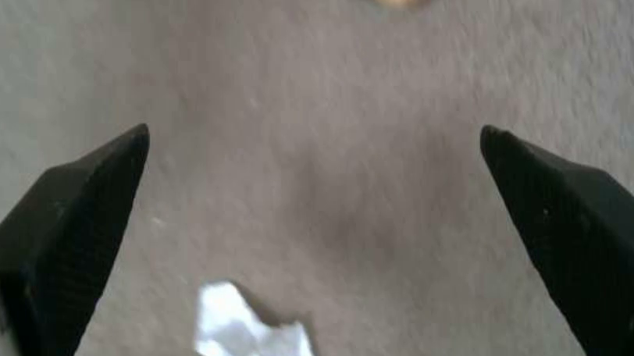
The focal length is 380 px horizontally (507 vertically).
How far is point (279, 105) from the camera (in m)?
0.25
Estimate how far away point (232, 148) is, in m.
0.25
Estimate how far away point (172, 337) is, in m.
0.23
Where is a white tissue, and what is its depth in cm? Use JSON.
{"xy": [254, 341], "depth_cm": 23.3}
